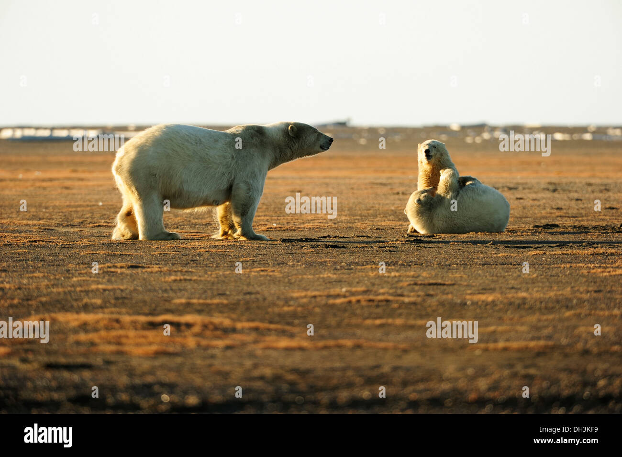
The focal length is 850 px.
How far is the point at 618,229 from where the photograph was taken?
645 inches

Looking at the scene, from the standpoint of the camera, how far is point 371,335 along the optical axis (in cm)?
734

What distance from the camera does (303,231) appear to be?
16.6 m

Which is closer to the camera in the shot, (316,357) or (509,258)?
(316,357)

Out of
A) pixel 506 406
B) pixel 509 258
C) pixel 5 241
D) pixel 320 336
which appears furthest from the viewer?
pixel 5 241

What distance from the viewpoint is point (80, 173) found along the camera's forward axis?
146 feet

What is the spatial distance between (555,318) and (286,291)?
289 centimetres

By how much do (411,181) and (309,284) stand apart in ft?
89.9

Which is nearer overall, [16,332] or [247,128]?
[16,332]

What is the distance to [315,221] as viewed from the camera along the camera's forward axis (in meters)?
19.0

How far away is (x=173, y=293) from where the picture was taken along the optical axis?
360 inches

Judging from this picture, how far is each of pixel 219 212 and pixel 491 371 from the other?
888cm

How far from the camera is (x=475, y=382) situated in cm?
606

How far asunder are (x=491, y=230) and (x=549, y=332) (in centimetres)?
804

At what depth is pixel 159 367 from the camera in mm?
6398

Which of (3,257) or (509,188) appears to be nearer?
(3,257)

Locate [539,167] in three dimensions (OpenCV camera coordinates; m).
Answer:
(13.23, -3.52, 49.31)

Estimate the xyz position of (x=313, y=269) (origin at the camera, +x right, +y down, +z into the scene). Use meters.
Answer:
(0.03, 0.53, 11.00)

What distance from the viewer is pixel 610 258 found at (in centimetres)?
1210

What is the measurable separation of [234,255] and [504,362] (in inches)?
252

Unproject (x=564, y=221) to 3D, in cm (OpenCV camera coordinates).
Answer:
(543, -14, 1823)

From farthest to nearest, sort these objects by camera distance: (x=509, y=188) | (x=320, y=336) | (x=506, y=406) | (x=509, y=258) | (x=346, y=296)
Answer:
1. (x=509, y=188)
2. (x=509, y=258)
3. (x=346, y=296)
4. (x=320, y=336)
5. (x=506, y=406)

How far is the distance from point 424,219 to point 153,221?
15.5 ft
